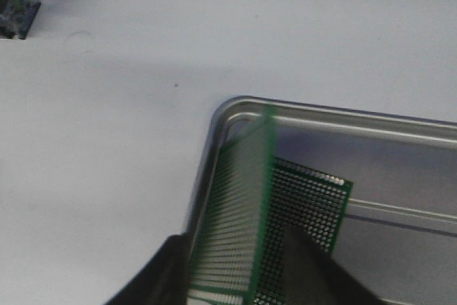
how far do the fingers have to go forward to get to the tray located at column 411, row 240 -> Roughly 2.5 inches.
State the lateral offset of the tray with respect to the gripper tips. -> 3.3 inches right, roughly.
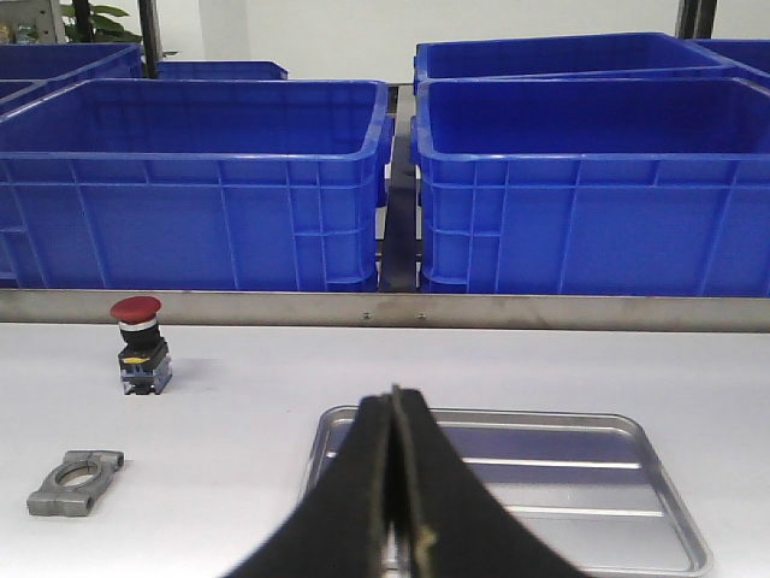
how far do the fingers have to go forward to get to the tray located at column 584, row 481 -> Roughly 8.8 inches.
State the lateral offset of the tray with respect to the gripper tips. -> 5.1 inches right, roughly.
